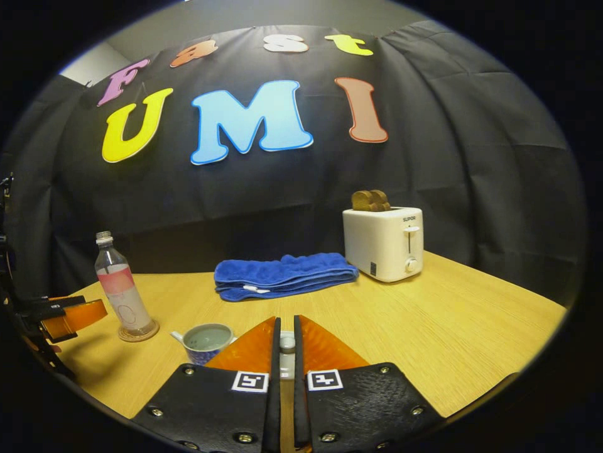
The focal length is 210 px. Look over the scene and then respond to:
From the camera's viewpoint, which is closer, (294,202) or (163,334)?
(163,334)

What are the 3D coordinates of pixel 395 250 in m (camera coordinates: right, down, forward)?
(0.195, 0.055, 0.382)

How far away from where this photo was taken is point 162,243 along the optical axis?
566 millimetres

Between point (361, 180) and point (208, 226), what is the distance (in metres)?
0.53

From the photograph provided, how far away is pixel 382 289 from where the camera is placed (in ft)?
1.23

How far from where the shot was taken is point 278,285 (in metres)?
0.42

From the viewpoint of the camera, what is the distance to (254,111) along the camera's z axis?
56.2 cm

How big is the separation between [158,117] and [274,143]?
0.45m

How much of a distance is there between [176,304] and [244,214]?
1.165 ft

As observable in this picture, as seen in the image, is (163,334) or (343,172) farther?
(343,172)

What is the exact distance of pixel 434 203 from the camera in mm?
629

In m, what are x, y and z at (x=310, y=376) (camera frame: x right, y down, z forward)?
(0.005, 0.068, 0.060)

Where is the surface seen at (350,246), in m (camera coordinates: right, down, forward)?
(0.141, 0.066, 0.564)

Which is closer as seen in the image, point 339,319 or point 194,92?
point 339,319

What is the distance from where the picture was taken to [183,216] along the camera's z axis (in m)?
0.57

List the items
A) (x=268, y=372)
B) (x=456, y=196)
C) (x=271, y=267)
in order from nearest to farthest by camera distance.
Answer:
(x=268, y=372) → (x=271, y=267) → (x=456, y=196)

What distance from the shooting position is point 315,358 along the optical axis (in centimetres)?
8.0

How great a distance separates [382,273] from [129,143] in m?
0.91

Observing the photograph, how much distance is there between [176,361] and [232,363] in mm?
204

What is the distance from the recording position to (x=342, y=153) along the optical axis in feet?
2.03

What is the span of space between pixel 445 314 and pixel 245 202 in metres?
0.59

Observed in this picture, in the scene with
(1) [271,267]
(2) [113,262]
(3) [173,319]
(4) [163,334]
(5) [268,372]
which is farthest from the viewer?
(1) [271,267]

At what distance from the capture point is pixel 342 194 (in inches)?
25.04
